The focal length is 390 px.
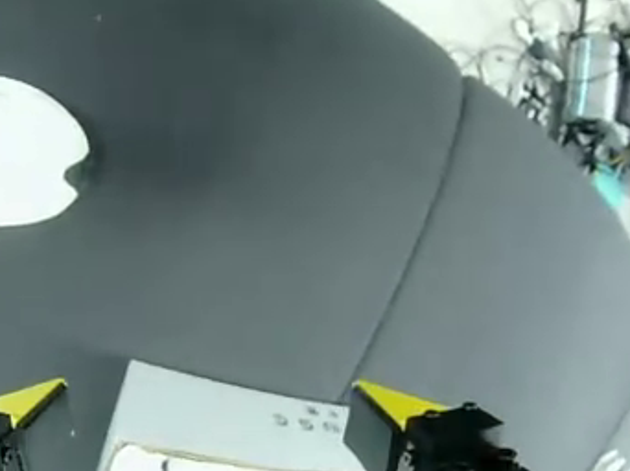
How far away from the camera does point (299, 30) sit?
27.8cm

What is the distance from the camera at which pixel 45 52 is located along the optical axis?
21.3cm

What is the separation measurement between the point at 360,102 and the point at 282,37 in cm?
8.1

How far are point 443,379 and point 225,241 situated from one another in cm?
30.4

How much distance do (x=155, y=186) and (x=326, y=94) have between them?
0.152 meters

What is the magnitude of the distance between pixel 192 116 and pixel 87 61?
0.299ft

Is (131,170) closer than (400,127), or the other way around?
(131,170)

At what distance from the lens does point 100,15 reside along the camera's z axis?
0.729 feet

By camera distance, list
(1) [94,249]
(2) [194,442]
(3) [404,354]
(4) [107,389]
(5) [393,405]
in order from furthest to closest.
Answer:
(3) [404,354]
(4) [107,389]
(1) [94,249]
(2) [194,442]
(5) [393,405]

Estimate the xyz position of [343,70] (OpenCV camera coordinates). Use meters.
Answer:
(0.029, -0.132, 0.298)

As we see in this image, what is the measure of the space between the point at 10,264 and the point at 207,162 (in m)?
0.180

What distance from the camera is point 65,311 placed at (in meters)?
0.261

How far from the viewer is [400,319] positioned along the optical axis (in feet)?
1.222

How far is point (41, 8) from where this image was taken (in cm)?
20.2

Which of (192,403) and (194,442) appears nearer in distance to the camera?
(194,442)

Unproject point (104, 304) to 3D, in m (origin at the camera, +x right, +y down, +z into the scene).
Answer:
(-0.164, 0.055, 0.271)

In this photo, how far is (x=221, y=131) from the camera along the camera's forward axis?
275mm

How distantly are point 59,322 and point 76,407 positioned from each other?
91mm

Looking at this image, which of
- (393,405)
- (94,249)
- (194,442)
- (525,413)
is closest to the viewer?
(393,405)

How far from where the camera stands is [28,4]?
0.197 meters

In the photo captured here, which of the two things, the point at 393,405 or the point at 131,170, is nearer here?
the point at 393,405

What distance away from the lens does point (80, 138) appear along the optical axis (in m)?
0.205

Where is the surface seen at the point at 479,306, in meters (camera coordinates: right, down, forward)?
(0.191, 0.076, 0.411)
